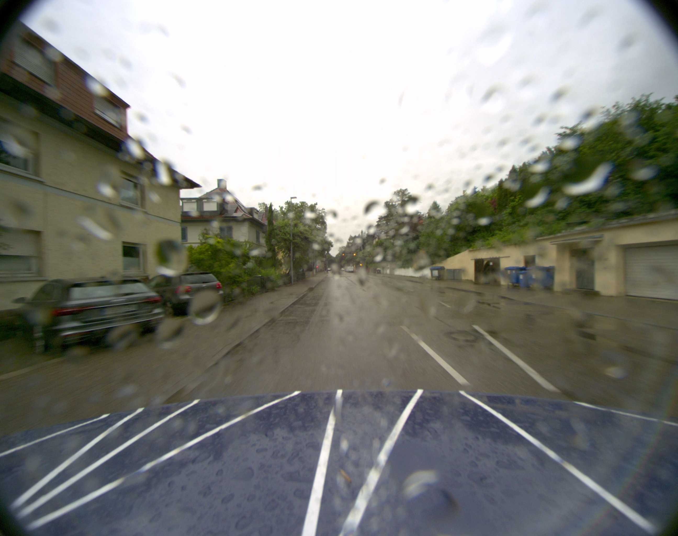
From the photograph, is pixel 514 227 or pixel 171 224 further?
pixel 514 227

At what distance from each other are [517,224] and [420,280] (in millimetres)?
12325

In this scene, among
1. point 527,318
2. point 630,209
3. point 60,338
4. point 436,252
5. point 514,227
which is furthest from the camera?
point 436,252

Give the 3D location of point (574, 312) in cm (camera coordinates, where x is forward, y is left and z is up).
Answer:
(909, -892, -159)

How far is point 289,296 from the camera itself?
47.3 feet

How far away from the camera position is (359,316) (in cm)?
874

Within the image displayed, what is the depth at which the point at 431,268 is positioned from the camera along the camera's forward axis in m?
26.8

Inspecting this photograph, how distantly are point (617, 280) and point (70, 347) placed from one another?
17394mm

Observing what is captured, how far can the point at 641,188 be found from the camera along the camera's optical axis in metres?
12.0

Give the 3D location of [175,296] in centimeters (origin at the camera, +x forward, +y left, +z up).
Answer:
(745, 517, -81)

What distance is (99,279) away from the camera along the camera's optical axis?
8595 mm

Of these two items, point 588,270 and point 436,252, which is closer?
point 588,270

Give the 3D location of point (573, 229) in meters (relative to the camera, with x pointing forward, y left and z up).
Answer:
(12.35, -12.08, 2.11)

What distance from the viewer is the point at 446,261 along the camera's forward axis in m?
25.6

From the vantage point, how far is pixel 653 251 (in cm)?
900

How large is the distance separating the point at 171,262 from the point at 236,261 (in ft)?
9.03

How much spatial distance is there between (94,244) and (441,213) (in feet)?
193

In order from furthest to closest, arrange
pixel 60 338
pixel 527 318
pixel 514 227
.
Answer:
pixel 514 227, pixel 527 318, pixel 60 338

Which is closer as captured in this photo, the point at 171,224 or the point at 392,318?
the point at 392,318

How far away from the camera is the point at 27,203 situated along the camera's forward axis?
261 inches

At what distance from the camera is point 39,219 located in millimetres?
6923

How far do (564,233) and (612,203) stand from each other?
8.21 feet

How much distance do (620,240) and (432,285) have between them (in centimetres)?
1410
